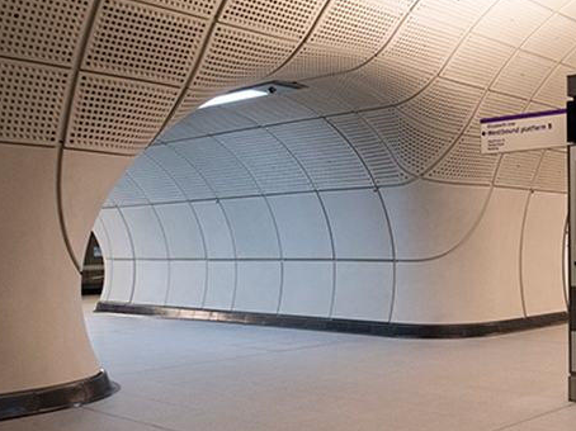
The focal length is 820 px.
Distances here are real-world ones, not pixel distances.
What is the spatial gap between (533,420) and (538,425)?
0.72ft

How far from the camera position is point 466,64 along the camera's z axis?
486 inches

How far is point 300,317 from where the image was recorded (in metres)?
16.9

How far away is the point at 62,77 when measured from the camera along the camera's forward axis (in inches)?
334

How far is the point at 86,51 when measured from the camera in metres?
8.41

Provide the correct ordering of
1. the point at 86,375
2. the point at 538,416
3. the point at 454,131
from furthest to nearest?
1. the point at 454,131
2. the point at 86,375
3. the point at 538,416

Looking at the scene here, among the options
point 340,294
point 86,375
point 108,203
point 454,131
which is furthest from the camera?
point 108,203

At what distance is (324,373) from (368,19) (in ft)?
15.2

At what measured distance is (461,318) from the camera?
14.6 meters

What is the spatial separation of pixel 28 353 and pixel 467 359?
6.14m

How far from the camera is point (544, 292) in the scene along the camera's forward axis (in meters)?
16.6

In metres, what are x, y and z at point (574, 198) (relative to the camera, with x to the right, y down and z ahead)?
(3.11, -0.19, 8.63)

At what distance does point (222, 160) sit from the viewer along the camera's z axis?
17.1 meters

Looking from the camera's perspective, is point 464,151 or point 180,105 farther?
point 464,151

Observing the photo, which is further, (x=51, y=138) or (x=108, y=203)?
(x=108, y=203)

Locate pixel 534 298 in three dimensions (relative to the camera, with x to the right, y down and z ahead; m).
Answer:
(5.04, 1.70, 16.23)

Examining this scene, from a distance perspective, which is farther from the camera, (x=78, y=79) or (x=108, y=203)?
(x=108, y=203)

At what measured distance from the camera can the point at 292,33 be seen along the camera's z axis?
32.2ft

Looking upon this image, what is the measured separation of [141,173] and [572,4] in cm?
1102

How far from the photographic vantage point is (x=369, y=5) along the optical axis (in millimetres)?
10114

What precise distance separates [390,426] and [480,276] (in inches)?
311

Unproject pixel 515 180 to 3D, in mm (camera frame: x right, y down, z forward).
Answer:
(4396, -671, 15421)

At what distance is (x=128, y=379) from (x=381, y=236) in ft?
20.2
